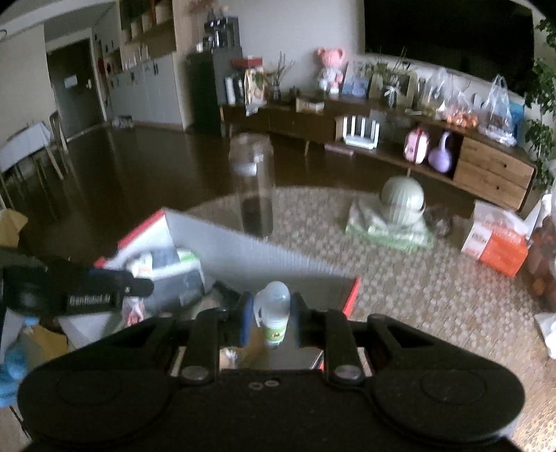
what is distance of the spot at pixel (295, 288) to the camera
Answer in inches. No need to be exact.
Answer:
About 11 in.
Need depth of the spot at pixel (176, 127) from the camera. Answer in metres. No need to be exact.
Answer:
Somewhere near 2.78 m.
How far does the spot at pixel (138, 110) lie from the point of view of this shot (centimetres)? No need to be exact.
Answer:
Around 314 cm.
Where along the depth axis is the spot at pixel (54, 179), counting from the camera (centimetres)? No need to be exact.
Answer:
231 cm or so.
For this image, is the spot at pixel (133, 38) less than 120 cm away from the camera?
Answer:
Nope
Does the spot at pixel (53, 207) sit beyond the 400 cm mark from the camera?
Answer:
Nope
